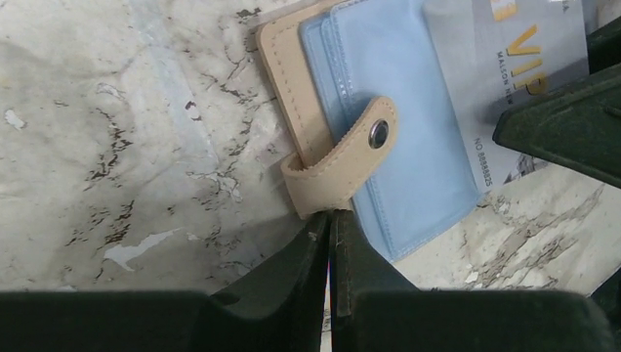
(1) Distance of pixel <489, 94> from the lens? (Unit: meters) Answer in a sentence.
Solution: The z-distance from the camera to pixel <489, 94> is 0.152 m.
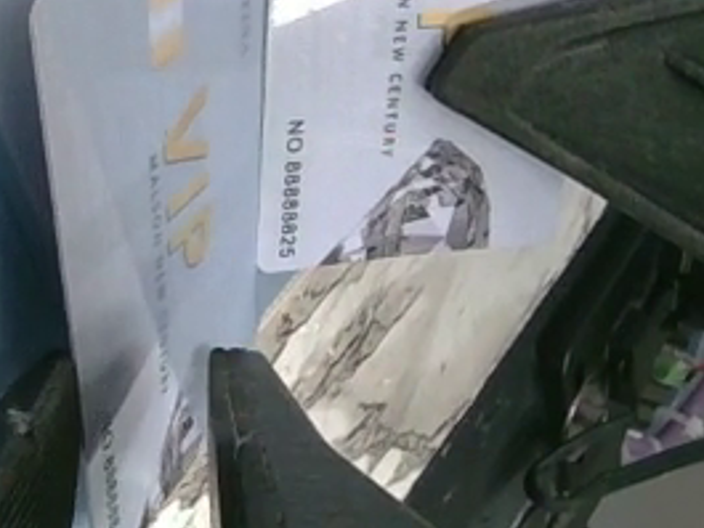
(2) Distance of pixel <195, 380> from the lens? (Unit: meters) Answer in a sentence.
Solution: The z-distance from the camera to pixel <195, 380> is 0.179 m.
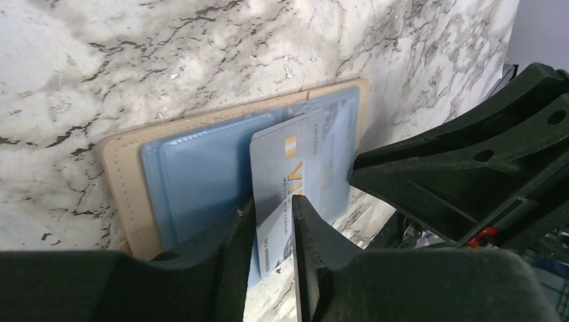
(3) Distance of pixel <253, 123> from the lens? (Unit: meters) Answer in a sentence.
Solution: The z-distance from the camera to pixel <253, 123> is 0.135 m.
